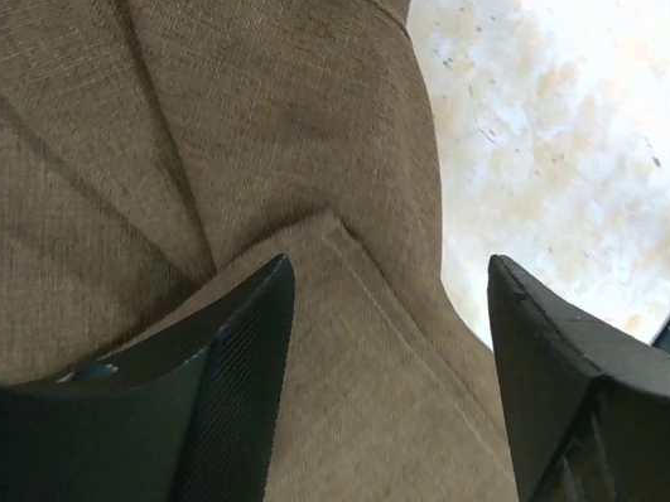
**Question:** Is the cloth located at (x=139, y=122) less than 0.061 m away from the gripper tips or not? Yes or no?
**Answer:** No.

